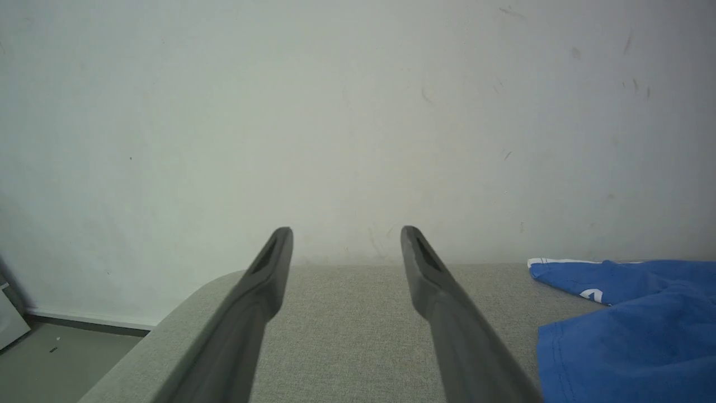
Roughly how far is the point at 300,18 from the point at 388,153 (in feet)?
0.799

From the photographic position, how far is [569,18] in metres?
0.330

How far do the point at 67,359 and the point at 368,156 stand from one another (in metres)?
1.136

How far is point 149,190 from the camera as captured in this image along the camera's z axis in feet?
1.997

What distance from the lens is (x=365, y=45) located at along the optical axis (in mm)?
399

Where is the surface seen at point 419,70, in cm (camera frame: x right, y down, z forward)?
(9.0, -17.8, 39.6)

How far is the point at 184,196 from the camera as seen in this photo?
23.37 inches

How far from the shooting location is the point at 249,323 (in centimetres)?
6.8

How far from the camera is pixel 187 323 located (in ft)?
1.200

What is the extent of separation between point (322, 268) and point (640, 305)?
0.362 metres

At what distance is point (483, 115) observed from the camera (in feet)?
1.308

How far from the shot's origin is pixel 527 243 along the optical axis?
0.461m

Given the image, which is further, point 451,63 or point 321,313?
point 451,63

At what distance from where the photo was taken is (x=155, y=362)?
1.003ft

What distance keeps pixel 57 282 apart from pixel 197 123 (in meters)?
0.936

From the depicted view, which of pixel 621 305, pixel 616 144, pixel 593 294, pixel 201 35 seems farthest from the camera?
pixel 201 35

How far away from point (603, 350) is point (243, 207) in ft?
1.863

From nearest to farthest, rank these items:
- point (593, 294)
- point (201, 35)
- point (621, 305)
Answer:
1. point (621, 305)
2. point (593, 294)
3. point (201, 35)

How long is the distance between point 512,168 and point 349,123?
0.265m

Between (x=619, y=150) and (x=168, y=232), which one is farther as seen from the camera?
(x=168, y=232)

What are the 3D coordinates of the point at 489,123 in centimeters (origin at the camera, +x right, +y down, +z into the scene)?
(19.4, -10.3, 40.1)

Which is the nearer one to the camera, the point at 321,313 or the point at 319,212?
the point at 321,313

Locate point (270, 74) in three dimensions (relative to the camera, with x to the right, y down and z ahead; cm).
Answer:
(-14.2, -19.5, 44.8)
